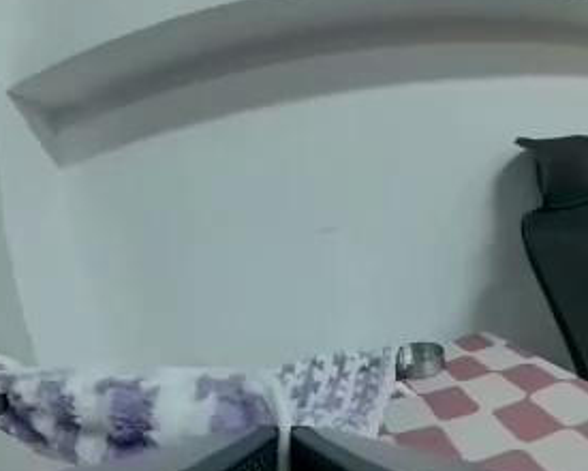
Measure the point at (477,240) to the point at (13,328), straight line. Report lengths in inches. 39.8 in
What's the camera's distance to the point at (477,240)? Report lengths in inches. 27.5 in
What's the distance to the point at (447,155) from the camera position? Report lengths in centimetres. 70.2 cm
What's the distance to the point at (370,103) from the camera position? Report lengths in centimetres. 70.0 cm
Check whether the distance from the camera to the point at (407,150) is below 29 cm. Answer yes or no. No
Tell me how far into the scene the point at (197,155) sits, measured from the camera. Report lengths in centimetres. 68.8 cm
